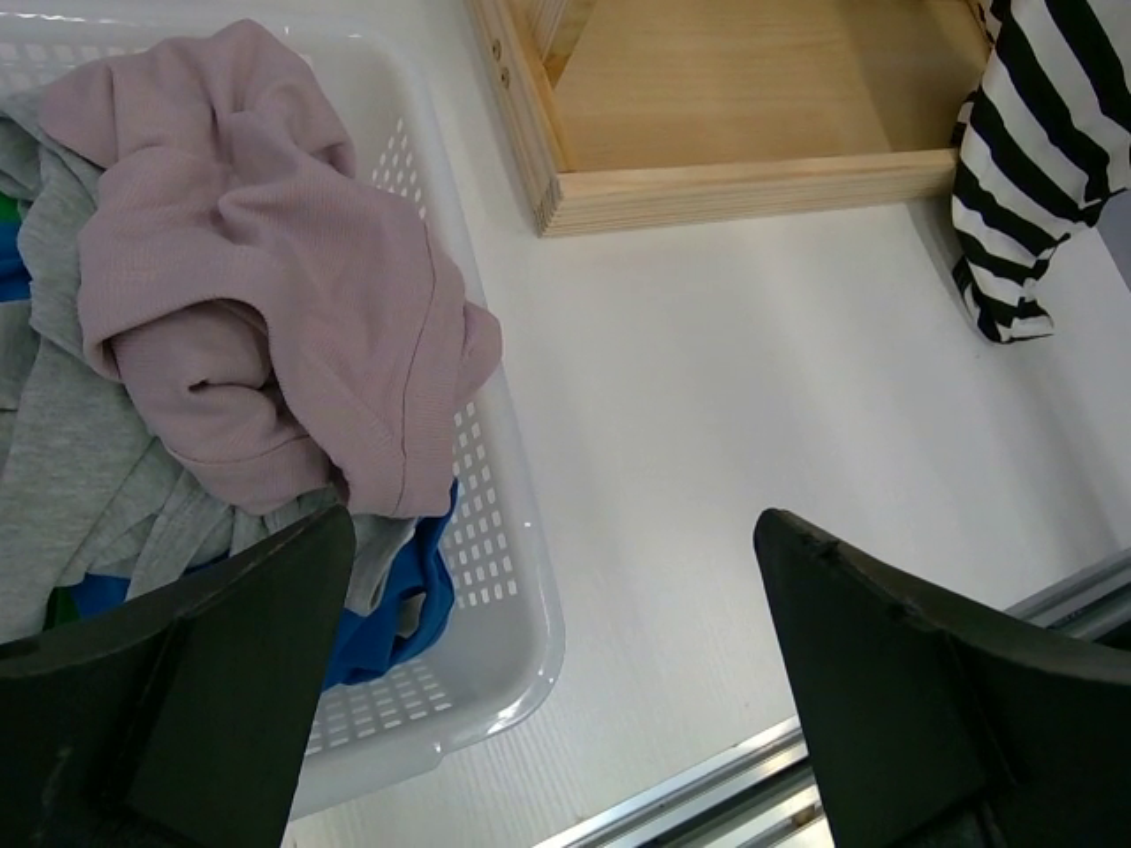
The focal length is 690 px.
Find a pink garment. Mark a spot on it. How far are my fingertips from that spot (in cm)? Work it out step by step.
Where the fingertips would meet: at (559, 520), depth ~ 14.9 cm
Pink garment: at (276, 310), depth ~ 21.3 cm
Ahead = object depth - fingertip depth = 21.3 - 14.9 = 6.4 cm
Right of the fingertips ~ -8.9 cm
Down from the fingertips ~ -5.7 cm
Total distance = sqrt(ahead**2 + right**2 + down**2) = sqrt(6.4**2 + (-8.9)**2 + (-5.7)**2) = 12.4 cm
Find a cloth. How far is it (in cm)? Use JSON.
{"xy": [1047, 122], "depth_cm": 51.1}
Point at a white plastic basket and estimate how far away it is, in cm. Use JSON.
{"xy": [386, 732], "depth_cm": 26.0}
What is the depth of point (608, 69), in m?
0.524
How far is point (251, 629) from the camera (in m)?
0.098
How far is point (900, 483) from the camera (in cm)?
50.5
